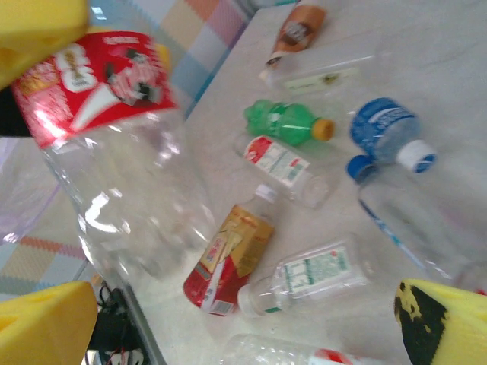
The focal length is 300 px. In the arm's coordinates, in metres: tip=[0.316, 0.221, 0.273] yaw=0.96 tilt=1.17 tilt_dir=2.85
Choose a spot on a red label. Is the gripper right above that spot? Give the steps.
Red label: pixel (107, 79)
Spot straight below the gripper: (423, 355)
Gap right in the picture ≈ -0.018 m
Gap up in the picture ≈ 0.066 m
Picture right, in the arm's axes = (cos(yaw), sin(yaw)) = (cos(0.96), sin(0.96)) = (0.574, 0.819)
Picture up, in the arm's axes = (-sin(yaw), cos(yaw)) = (-0.819, 0.574)
Move = gap right × picture right + gap up × picture up = -0.018 × (0.574, 0.819) + 0.066 × (-0.819, 0.574) = (-0.064, 0.023) m
Target = tip + move = (0.316, 0.221) + (-0.064, 0.023) = (0.252, 0.244) m
Distance to move = √((-0.064)² + 0.023²) = 0.068 m
Lined up (within 0.02 m)? 0.068 ≥ 0.02, so no
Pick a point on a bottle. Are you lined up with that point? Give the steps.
Bottle: pixel (291, 123)
Spot straight below the gripper: (423, 355)
Gap right in the picture ≈ -0.067 m
Gap up in the picture ≈ 0.288 m
Picture right, in the arm's axes = (cos(yaw), sin(yaw)) = (cos(0.96), sin(0.96)) = (0.574, 0.819)
Picture up, in the arm's axes = (-sin(yaw), cos(yaw)) = (-0.819, 0.574)
Move = gap right × picture right + gap up × picture up = -0.067 × (0.574, 0.819) + 0.288 × (-0.819, 0.574) = (-0.274, 0.110) m
Target = tip + move = (0.316, 0.221) + (-0.274, 0.110) = (0.042, 0.331) m
Distance to move = √((-0.274)² + 0.110²) = 0.295 m
Lined up (within 0.02 m)? 0.295 ≥ 0.02, so no
